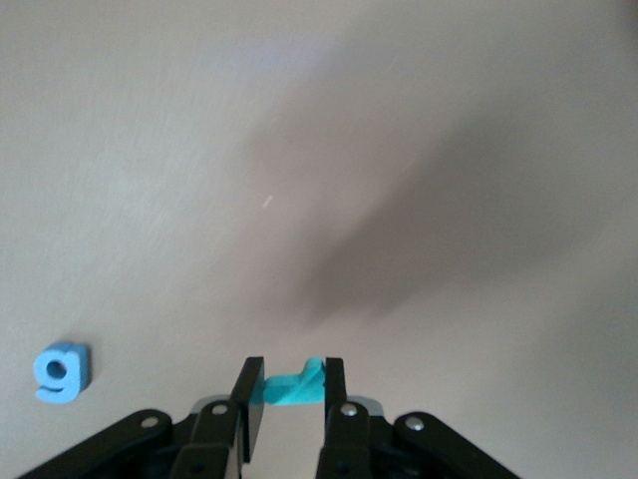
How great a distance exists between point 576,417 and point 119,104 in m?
0.320

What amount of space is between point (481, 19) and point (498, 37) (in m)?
0.012

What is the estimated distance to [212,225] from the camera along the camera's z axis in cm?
19.8

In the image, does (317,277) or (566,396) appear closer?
(317,277)

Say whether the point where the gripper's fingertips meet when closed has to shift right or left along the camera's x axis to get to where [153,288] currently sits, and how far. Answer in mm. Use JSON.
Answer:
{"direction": "left", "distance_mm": 79}

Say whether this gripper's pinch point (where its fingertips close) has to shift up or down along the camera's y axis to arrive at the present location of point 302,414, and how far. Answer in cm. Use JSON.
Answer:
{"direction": "down", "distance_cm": 4.4}

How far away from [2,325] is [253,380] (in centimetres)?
16.0

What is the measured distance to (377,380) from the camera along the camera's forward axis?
0.228 m

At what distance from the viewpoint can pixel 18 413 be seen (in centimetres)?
21.9

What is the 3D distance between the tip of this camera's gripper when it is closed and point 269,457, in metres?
0.106

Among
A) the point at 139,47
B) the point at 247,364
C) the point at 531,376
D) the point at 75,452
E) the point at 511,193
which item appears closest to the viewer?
the point at 75,452

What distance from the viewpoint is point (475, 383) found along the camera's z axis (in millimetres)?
233

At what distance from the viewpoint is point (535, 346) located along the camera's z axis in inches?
9.01

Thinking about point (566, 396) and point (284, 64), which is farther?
point (566, 396)

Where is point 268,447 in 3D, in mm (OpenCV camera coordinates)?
(-32, 127, 235)

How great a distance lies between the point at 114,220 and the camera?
0.194m

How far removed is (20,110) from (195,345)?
0.144 m

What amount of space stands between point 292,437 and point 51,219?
18.1 centimetres

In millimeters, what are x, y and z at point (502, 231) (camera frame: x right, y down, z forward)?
(99, -5, 209)

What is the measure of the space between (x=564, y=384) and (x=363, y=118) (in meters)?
0.204

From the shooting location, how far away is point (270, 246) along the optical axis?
203 mm

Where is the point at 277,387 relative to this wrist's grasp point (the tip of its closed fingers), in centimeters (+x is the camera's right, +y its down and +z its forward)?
(-0.7, -0.1, -1.0)

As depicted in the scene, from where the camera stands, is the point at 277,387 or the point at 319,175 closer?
the point at 277,387

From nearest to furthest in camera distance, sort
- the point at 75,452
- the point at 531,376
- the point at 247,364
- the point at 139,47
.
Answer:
1. the point at 75,452
2. the point at 247,364
3. the point at 139,47
4. the point at 531,376

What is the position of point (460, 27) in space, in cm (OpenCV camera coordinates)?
(6.6, -10.1, 18.1)

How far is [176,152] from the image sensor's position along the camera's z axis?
18.8 cm

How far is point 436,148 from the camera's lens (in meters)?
0.195
